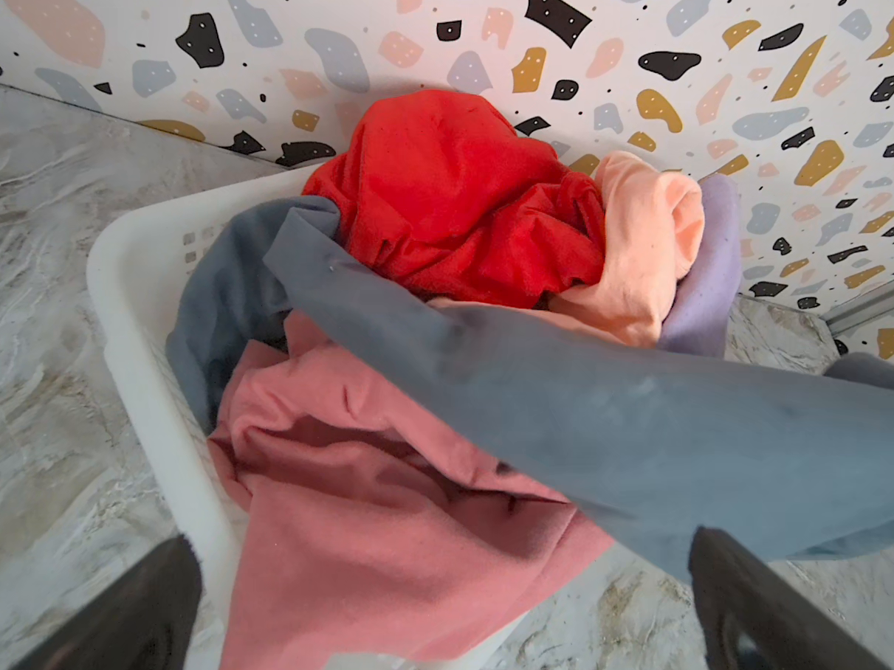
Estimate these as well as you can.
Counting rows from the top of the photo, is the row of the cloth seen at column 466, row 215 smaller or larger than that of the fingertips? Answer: smaller
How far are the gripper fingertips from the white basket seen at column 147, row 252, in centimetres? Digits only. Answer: 23.4
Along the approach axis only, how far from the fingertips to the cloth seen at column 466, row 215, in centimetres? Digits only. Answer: 25.3
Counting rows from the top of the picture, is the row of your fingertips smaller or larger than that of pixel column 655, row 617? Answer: smaller
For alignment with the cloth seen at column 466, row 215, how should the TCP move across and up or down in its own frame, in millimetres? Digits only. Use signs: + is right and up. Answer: [17, -25]
